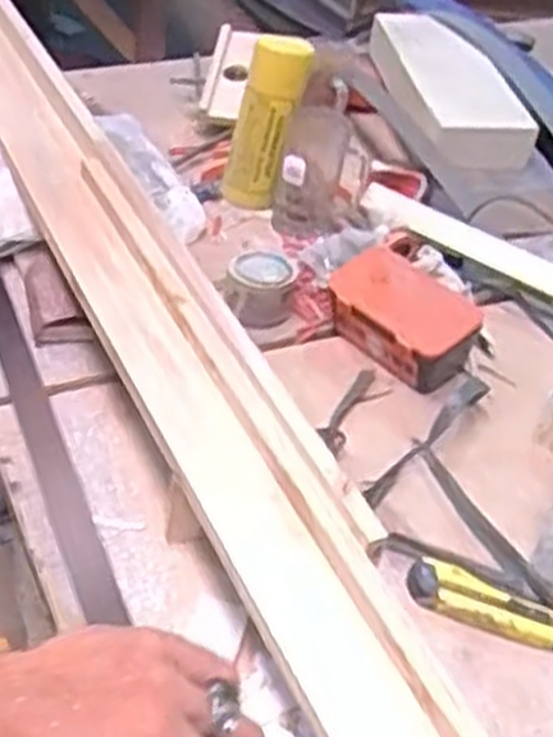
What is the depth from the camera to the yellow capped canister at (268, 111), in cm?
114.7
